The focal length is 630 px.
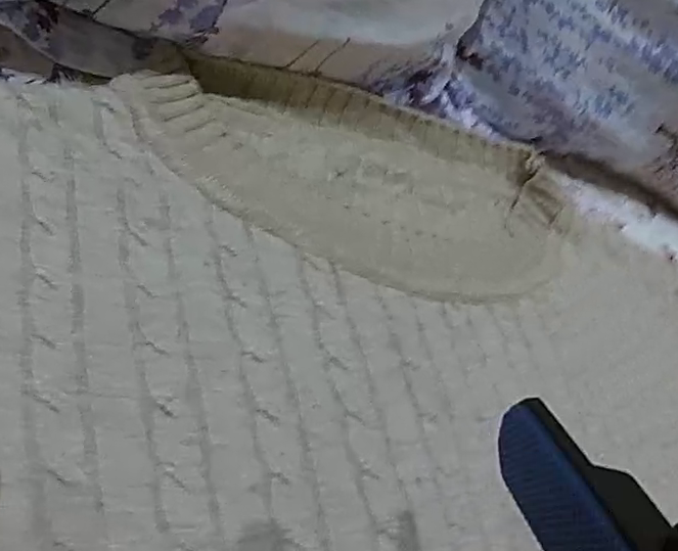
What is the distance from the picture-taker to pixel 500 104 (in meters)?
0.331

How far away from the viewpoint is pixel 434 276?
23.9 cm

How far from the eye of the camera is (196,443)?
0.152 m

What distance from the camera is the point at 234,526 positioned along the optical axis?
145mm

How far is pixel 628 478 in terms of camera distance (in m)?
0.089

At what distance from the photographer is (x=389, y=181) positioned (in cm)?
26.3

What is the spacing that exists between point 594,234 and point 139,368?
26.5 centimetres

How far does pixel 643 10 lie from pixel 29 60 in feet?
1.019

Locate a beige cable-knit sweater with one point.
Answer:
(163, 347)

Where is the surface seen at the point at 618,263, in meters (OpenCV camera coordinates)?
(0.157, -0.005, 0.327)

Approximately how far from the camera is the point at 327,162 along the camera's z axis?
0.804ft

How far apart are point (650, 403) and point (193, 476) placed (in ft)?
0.730

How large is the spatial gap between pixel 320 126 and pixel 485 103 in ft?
0.400

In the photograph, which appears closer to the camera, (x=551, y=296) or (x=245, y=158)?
(x=245, y=158)

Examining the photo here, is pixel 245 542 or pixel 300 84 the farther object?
pixel 300 84

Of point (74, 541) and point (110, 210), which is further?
point (110, 210)

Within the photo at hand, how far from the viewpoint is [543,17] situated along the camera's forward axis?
0.299 metres

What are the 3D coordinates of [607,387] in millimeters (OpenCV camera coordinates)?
(121, 50, 259)
